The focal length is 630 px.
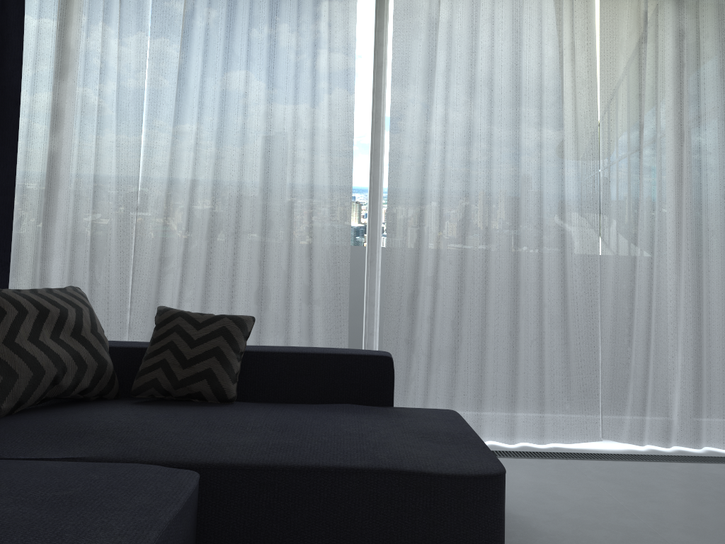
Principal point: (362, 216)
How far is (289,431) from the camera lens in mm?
1957

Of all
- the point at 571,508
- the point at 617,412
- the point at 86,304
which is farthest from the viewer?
the point at 617,412

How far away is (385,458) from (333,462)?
151 millimetres

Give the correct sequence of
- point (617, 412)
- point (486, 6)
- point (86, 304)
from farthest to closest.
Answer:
1. point (486, 6)
2. point (617, 412)
3. point (86, 304)

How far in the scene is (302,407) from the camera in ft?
7.66

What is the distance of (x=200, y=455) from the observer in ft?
5.69

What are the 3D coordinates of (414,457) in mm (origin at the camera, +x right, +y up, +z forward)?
(150, -697, 1809)

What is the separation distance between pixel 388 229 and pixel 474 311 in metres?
0.61

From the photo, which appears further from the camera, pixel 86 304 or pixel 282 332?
pixel 282 332

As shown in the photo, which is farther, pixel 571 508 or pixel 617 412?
pixel 617 412

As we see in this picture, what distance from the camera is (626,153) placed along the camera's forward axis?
10.9 ft

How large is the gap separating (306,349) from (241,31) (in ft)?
5.85

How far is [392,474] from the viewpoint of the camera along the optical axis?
5.60 ft

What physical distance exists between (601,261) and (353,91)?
5.15 ft

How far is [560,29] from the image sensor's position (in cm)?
331

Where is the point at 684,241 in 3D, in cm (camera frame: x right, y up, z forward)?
(169, -14, 329)

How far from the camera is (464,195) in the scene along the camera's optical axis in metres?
3.21

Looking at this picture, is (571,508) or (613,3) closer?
(571,508)

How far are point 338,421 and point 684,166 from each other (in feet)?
7.77

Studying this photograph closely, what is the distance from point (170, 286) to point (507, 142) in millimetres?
1908

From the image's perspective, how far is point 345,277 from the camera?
324 centimetres

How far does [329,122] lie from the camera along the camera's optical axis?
329 centimetres

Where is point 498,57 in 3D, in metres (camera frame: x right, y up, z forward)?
(0.73, 0.85, 3.37)
